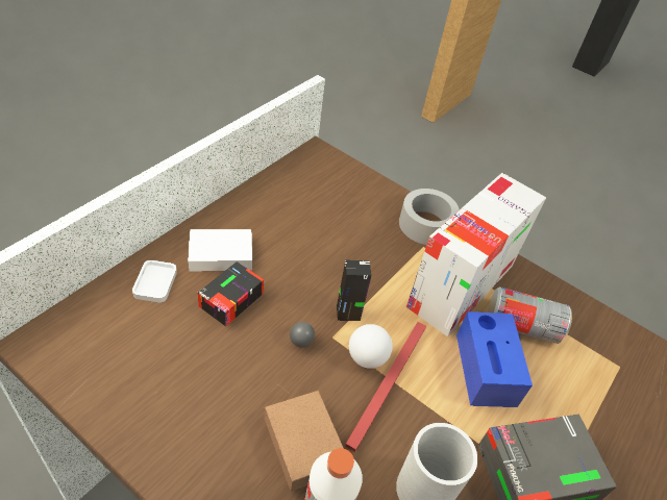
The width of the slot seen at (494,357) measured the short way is 0.015 m.
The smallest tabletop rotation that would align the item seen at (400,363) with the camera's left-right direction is 61°.
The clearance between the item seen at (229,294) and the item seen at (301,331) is 0.089 m.
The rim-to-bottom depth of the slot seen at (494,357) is 0.009 m.
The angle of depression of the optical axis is 47°.
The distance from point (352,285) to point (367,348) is 0.099 m.
